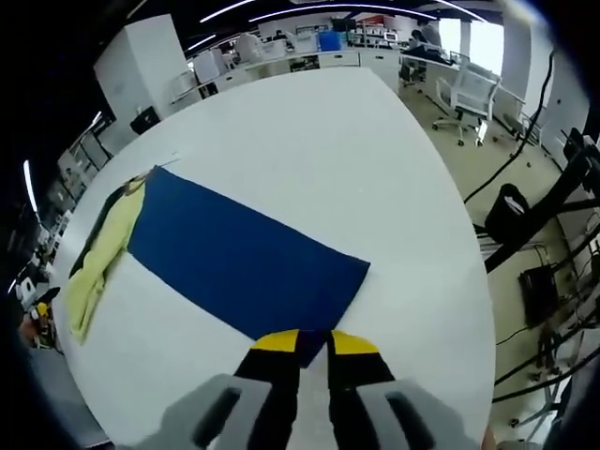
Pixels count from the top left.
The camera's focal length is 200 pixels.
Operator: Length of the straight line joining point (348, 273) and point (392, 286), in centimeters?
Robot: 3.4 cm
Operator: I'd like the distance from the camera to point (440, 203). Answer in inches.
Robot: 6.3 in
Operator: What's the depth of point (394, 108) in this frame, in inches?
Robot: 11.2 in
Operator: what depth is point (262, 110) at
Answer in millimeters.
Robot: 359 mm
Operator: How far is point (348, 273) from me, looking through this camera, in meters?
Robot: 0.139 m
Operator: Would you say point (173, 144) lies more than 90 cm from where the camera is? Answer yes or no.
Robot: no
